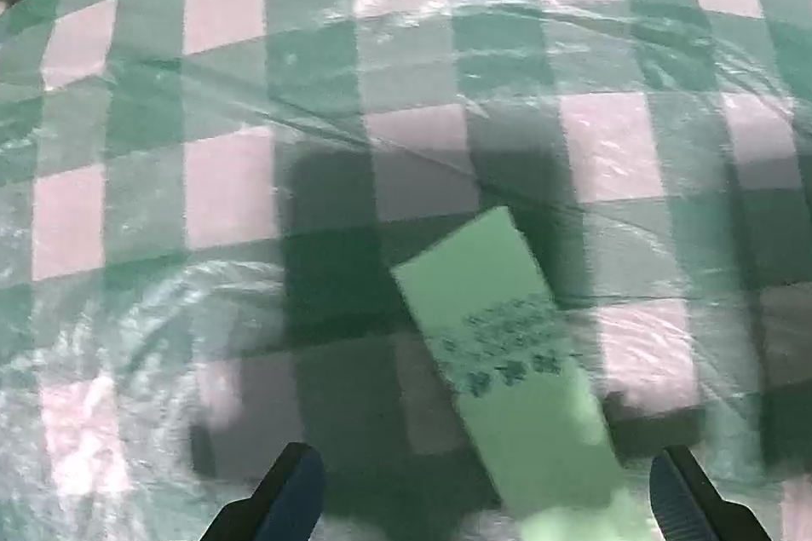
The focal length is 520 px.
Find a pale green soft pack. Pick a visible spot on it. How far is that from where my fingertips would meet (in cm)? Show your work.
Where the fingertips would meet: at (483, 445), depth ~ 13.1 cm
Pale green soft pack: at (538, 443), depth ~ 14.1 cm
Forward = object depth - fingertip depth = 14.1 - 13.1 = 1.0 cm
Right of the fingertips ~ 1.5 cm
Down from the fingertips ~ 0.2 cm
Total distance = sqrt(forward**2 + right**2 + down**2) = sqrt(1.0**2 + 1.5**2 + 0.2**2) = 1.8 cm
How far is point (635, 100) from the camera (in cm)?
15.5
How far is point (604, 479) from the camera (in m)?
0.142
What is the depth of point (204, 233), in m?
0.138
